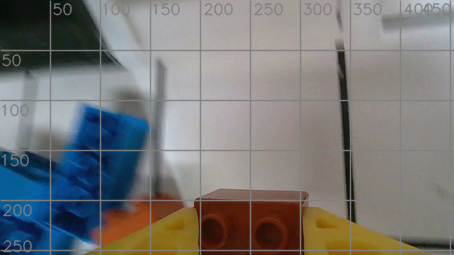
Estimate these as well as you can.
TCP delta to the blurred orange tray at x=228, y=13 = 0.3 inches to the left, 2.0 inches up and 2.8 inches forward
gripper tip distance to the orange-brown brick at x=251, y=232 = 0.5 inches
